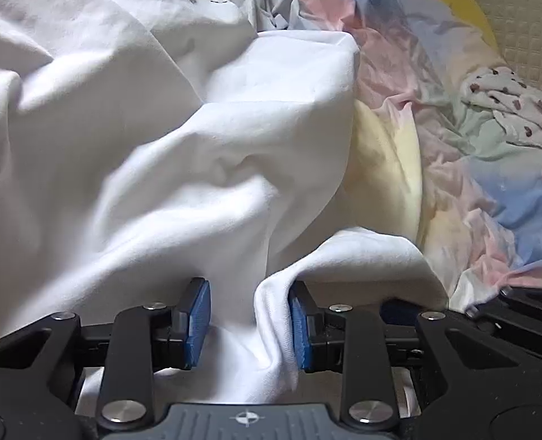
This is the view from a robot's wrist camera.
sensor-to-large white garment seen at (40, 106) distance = 13.7 centimetres
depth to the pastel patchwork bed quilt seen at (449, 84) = 76.2 centimetres
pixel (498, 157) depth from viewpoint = 67.4 centimetres
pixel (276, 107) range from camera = 18.4 centimetres
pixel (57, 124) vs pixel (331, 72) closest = pixel (57, 124)
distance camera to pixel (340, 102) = 19.9 centimetres
